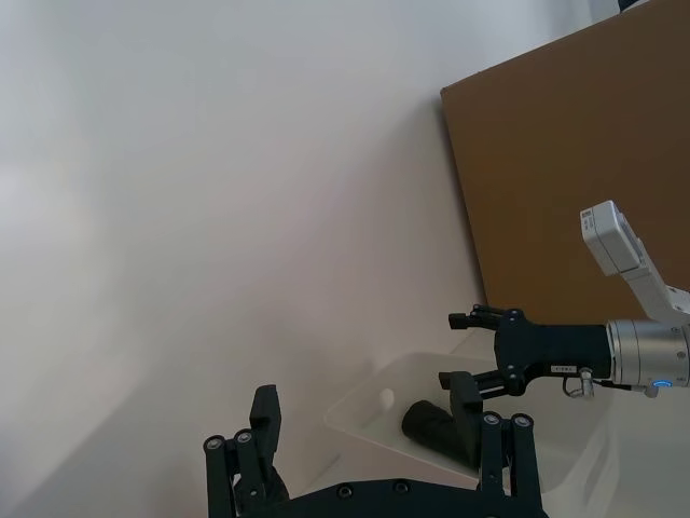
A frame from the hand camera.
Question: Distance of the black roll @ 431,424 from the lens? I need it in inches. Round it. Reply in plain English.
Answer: I'd say 23 inches.

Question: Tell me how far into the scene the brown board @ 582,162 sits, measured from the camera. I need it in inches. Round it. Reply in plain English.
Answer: The camera is 28 inches from the brown board @ 582,162.

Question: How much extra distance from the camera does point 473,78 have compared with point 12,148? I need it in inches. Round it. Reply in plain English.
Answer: That's about 15 inches.

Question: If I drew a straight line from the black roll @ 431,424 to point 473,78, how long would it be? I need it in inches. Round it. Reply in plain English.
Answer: ~24 inches

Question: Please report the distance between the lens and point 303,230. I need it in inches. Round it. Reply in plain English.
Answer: About 24 inches.

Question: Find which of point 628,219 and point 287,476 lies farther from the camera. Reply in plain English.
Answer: I'd go with point 628,219.

